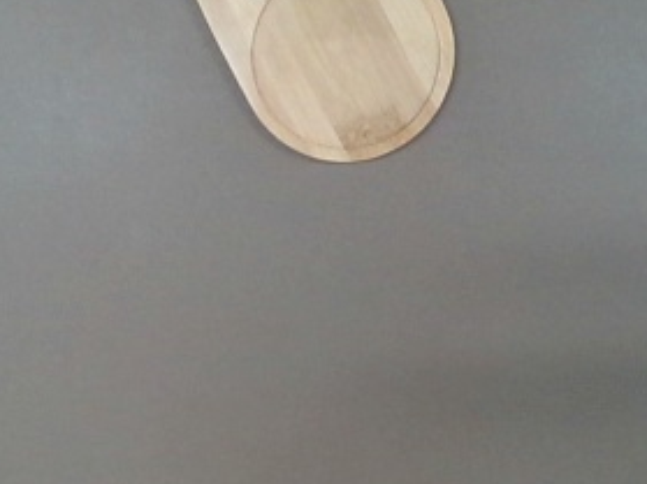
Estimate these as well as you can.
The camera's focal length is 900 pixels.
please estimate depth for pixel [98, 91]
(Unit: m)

0.588

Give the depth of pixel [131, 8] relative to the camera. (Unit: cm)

58.4

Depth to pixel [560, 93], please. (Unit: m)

0.599

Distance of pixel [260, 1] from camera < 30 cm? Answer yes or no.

No

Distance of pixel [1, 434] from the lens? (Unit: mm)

606

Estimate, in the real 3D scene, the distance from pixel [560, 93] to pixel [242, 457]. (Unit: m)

0.323

